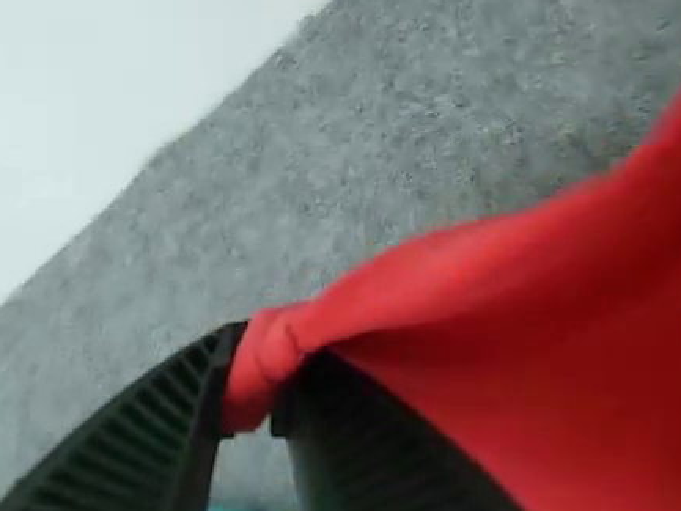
The spot at <228, 62> sits 14.5 inches from the camera.
Checking the spot at <227, 297> against the spot at <205, 428>, the farther from the camera turns out to be the spot at <227, 297>.
From where the picture was taken, the spot at <200, 7> is about 13.3 inches away.
